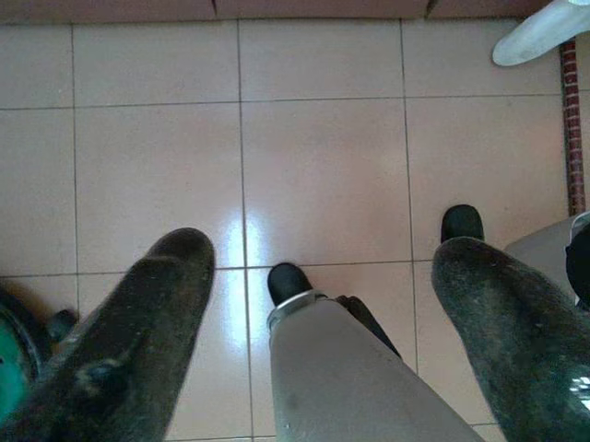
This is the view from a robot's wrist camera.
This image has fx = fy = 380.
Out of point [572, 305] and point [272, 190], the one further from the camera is point [272, 190].
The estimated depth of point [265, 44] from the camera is 65.3 cm.
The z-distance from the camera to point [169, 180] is 65.0 cm.
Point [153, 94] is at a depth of 64.9 cm.
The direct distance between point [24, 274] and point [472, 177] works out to 80.7 cm.
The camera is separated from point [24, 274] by 64.4 cm.
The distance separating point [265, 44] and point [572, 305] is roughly 67.8 cm.
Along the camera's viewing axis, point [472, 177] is 66.1 cm out.
